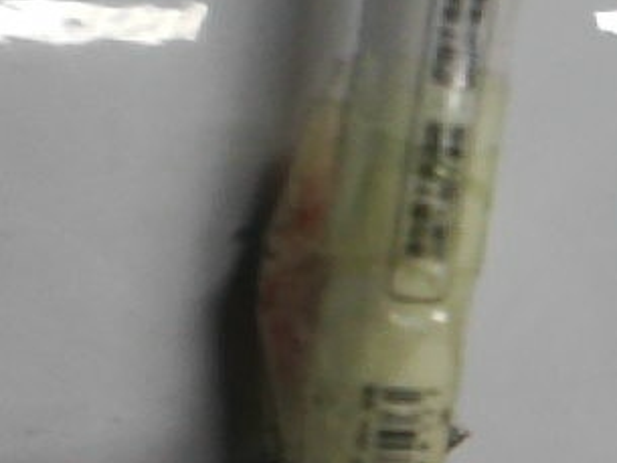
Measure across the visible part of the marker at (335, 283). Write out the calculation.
Physical size ≈ 2.2 cm
Edge pixels: (261, 271), (469, 307)
Size in the image = √((469 - 261)² + (307 - 271)²) = 211 px
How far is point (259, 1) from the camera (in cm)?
9.5
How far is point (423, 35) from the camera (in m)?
0.09
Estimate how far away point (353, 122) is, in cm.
9.2
